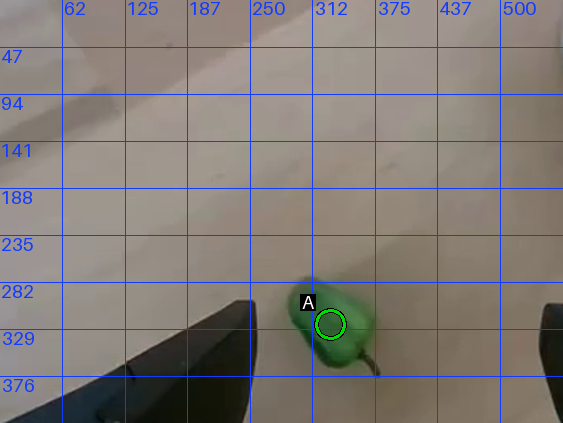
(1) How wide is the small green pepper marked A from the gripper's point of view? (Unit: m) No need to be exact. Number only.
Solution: 0.04
